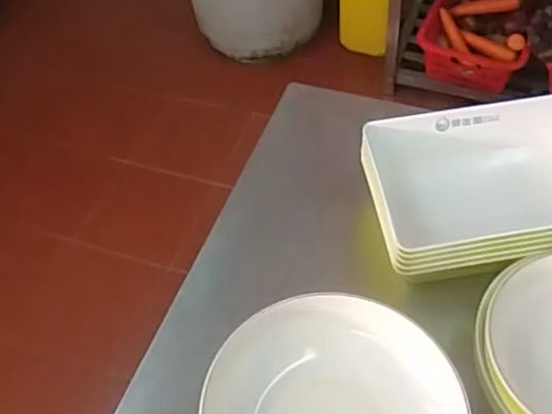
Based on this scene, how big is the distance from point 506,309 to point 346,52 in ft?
5.596

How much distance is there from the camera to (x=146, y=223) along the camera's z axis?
2022mm

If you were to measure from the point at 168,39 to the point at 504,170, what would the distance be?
1.776 meters

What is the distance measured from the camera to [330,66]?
229.7 centimetres

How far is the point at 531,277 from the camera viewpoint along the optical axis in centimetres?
70.7

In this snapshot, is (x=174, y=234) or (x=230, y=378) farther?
(x=174, y=234)

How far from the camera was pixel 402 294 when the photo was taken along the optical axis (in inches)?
32.08

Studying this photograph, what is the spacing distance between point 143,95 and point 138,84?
2.12 inches

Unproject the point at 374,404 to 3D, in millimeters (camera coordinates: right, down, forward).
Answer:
(93, 184, 641)

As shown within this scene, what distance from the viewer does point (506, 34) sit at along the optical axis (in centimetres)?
197.7

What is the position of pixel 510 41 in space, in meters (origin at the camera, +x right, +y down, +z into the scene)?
(0.693, -0.488, 1.903)

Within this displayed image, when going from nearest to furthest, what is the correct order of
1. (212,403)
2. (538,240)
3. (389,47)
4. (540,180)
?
(212,403)
(538,240)
(540,180)
(389,47)

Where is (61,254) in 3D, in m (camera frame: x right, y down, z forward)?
(-0.629, 0.135, 2.002)

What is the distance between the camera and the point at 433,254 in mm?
722

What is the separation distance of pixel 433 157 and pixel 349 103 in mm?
223

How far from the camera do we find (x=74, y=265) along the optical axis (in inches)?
78.18

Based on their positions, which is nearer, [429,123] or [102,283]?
[429,123]

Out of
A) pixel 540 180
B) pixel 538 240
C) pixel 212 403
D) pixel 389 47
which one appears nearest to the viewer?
pixel 212 403

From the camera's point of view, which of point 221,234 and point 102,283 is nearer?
point 221,234

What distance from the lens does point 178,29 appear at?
7.821ft

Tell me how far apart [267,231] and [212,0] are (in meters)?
1.361

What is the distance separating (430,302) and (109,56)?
1.871 meters

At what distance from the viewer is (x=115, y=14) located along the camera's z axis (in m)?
2.440
